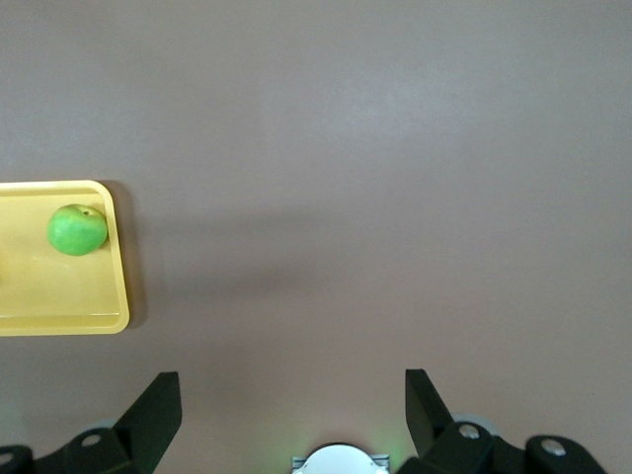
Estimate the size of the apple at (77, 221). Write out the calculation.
Physical size ≈ 7.9 cm
Edges: (77, 204), (77, 255)
Size in pixels = 255 - 204 = 51 px
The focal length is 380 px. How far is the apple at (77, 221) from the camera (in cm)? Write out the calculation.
Distance = focal length × physical size / size in pixels = 380 × 7.9 / 51 = 58.9 cm
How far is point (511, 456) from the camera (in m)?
0.10
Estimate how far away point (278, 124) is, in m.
0.60
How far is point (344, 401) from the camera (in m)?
0.70
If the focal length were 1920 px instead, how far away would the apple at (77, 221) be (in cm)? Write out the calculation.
Distance = focal length × physical size / size in pixels = 1920 × 7.9 / 51 = 297.4 cm
